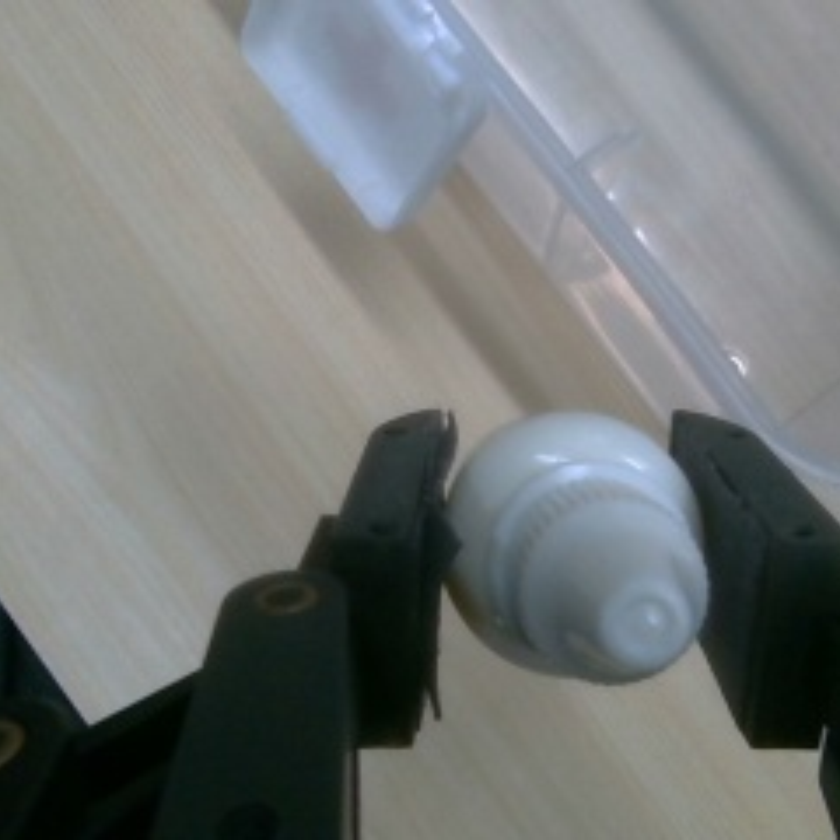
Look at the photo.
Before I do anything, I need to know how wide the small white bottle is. 26 mm
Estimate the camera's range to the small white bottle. 73 mm
